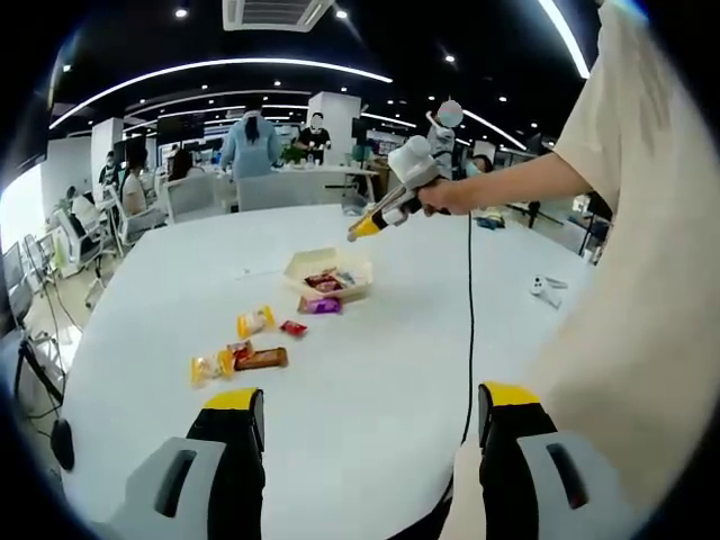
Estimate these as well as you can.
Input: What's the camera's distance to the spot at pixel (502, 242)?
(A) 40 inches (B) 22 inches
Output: A
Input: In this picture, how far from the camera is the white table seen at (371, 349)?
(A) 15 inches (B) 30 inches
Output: A
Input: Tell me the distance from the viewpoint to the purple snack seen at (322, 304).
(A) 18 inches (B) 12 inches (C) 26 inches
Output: A
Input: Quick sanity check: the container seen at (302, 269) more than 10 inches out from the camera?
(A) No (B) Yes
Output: B
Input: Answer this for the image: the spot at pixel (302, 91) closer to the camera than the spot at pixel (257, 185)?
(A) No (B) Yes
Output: A
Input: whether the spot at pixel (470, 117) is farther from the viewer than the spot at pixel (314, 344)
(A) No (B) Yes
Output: B
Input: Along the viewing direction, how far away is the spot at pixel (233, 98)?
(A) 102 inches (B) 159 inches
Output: B
